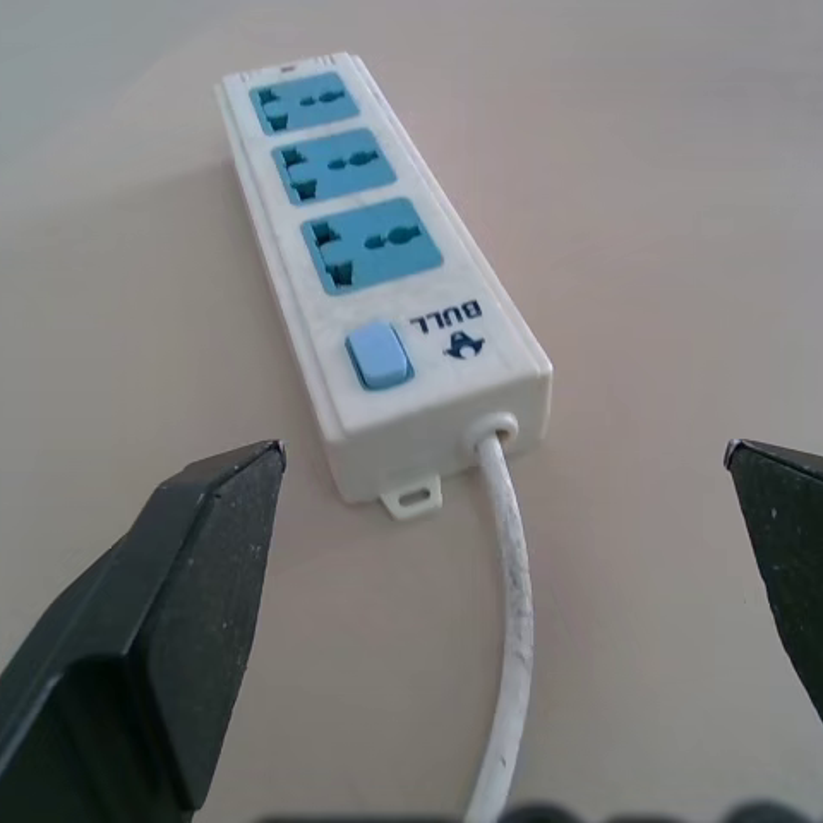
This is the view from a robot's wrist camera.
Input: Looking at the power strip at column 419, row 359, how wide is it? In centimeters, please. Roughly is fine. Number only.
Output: 5
